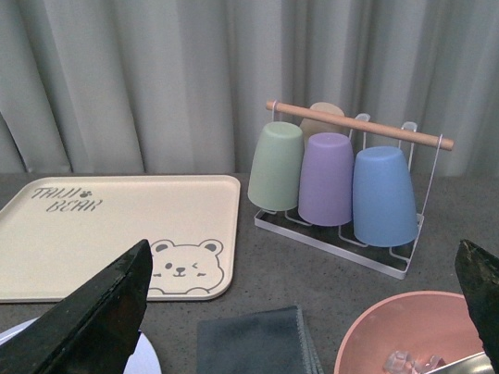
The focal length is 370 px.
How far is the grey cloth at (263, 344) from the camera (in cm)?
38.6
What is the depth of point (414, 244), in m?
0.505
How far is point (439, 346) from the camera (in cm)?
34.3
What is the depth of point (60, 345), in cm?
6.2
